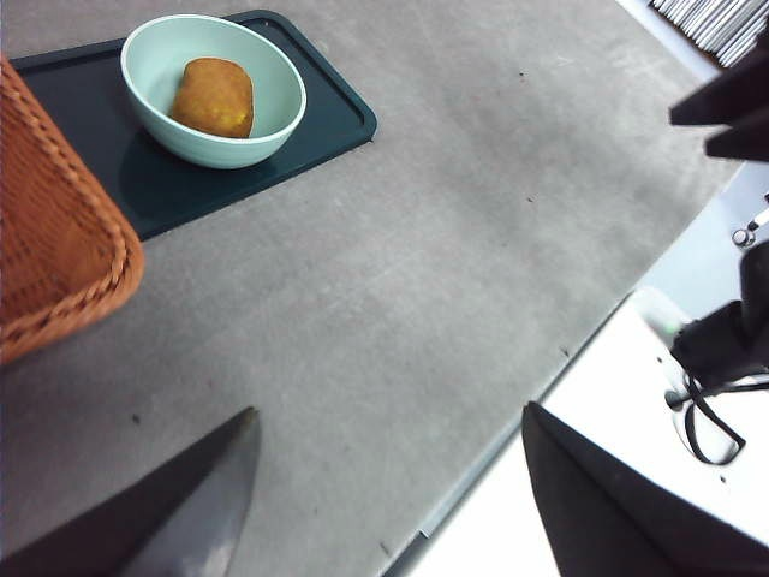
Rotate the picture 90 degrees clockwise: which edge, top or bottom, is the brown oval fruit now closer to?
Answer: Top
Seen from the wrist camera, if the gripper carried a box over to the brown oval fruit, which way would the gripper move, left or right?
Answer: Left
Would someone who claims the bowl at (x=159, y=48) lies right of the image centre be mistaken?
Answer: Yes
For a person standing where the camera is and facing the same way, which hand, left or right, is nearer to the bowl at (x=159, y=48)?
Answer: Left
